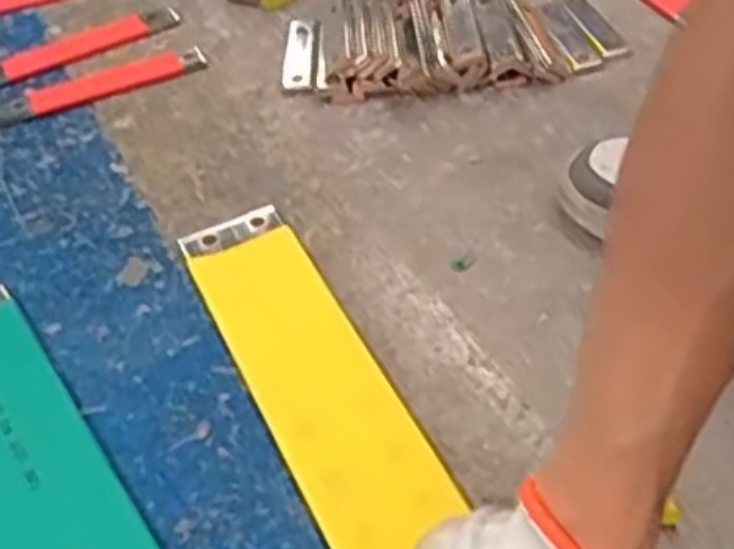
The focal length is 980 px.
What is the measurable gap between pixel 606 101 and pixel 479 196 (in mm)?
160

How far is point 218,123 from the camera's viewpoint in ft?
2.78

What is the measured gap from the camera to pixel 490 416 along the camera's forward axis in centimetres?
61.2

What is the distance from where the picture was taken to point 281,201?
76.1 centimetres

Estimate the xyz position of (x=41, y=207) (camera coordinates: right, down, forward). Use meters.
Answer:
(-0.254, -0.052, 0.779)

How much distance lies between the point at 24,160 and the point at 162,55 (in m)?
0.17

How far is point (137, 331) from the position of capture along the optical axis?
0.68 metres

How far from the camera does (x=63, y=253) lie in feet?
2.43

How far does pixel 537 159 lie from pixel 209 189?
263mm

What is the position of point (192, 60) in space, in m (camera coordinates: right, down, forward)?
(-0.161, -0.197, 0.905)

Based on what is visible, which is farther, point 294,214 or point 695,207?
point 294,214

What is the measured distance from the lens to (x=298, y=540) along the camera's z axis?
566 millimetres

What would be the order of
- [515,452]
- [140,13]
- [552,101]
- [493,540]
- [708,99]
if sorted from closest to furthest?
[708,99] < [493,540] < [515,452] < [552,101] < [140,13]

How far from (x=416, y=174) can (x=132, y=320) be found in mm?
245

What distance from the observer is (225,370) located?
2.152 feet

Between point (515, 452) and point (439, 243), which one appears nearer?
point (515, 452)

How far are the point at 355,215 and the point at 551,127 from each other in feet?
0.61

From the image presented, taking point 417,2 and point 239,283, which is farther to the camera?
point 417,2

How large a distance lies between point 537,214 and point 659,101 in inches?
14.20

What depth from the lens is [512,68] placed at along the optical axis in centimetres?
83.8

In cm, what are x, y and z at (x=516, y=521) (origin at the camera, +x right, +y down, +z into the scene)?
(6.8, 11.2, 44.7)

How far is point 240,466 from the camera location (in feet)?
1.98

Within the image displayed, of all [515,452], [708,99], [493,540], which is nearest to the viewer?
[708,99]
